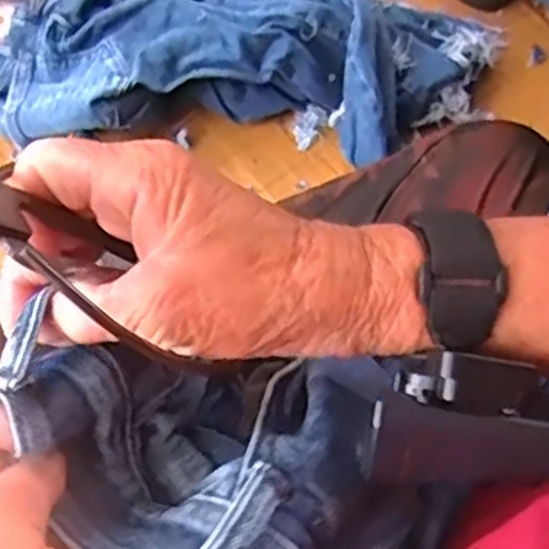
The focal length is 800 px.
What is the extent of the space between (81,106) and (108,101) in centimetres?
2.9

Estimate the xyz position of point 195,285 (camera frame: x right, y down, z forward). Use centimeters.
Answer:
(-2.5, 0.4, 24.7)

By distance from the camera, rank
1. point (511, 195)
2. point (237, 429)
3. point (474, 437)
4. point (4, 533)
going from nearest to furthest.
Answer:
point (4, 533) < point (474, 437) < point (237, 429) < point (511, 195)

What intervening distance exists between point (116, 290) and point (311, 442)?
88mm

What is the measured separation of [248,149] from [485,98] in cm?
31.2

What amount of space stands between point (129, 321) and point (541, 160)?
0.416 metres

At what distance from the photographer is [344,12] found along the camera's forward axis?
34.90 inches

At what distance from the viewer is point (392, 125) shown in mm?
915

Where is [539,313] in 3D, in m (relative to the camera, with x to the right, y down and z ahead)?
(0.085, 0.013, 0.268)

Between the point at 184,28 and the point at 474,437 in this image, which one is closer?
the point at 474,437

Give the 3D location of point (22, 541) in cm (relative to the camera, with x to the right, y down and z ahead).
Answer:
(-7.4, 7.9, 22.5)

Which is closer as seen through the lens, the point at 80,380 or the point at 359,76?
the point at 80,380

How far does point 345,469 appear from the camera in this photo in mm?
279

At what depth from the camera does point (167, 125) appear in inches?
36.81

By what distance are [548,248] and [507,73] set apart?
81.6 cm

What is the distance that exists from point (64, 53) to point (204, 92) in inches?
6.46

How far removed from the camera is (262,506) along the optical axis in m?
0.246

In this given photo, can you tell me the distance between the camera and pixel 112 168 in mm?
247

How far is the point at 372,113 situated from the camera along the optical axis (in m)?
0.882

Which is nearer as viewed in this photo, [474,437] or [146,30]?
[474,437]

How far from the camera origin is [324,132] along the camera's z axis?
0.961 meters

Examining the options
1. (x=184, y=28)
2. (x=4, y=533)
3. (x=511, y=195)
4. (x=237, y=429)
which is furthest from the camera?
(x=184, y=28)

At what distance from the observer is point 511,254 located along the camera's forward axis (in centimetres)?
27.1
